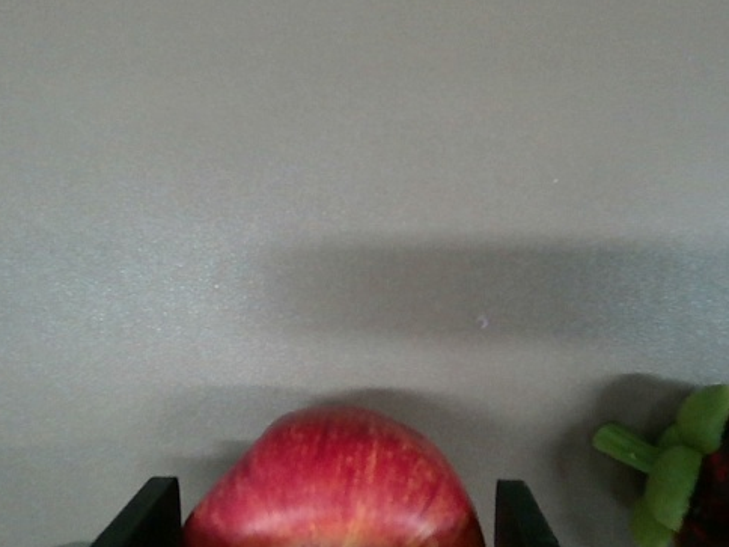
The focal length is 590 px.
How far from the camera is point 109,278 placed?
184mm

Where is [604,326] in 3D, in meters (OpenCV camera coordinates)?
(0.074, 0.016, 0.179)

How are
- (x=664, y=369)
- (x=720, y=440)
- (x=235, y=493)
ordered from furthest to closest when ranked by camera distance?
(x=664, y=369), (x=720, y=440), (x=235, y=493)

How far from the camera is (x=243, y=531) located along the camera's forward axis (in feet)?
0.388

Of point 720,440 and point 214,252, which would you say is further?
point 214,252

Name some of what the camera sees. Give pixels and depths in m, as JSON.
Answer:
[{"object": "apple", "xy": [333, 532], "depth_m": 0.117}]

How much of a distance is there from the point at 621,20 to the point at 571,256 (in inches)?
2.97

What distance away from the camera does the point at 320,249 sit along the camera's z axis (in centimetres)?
18.2

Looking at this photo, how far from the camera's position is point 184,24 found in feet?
0.610

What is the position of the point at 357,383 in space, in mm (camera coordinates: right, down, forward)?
(-2, 34, 180)

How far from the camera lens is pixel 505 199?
0.181 m

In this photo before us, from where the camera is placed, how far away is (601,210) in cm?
18.0

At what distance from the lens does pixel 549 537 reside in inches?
4.72

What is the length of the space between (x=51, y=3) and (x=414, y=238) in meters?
0.136

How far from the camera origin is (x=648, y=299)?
7.03 inches

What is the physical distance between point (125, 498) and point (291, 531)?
90mm

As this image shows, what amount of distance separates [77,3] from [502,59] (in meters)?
0.135

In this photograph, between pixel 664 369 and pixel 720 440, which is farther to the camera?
pixel 664 369
